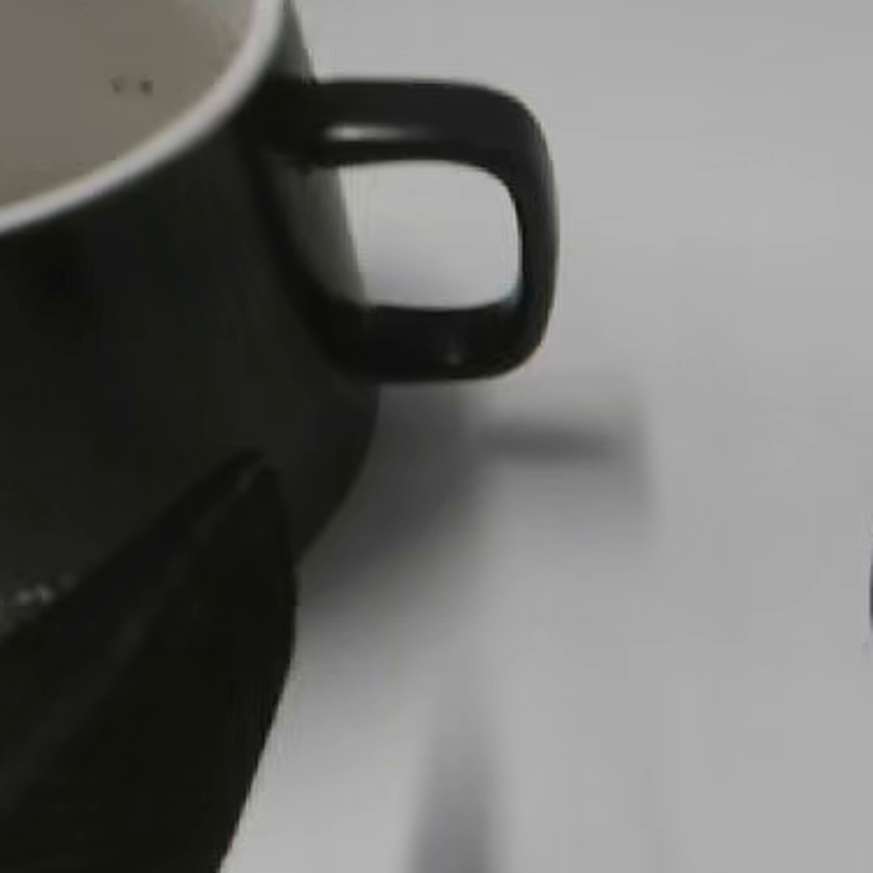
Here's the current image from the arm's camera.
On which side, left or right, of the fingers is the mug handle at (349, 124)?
left
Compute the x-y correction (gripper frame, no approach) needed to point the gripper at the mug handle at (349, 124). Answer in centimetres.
left by 2.8 cm; up by 3.7 cm
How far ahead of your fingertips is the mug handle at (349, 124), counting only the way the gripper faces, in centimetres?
approximately 3.3 cm
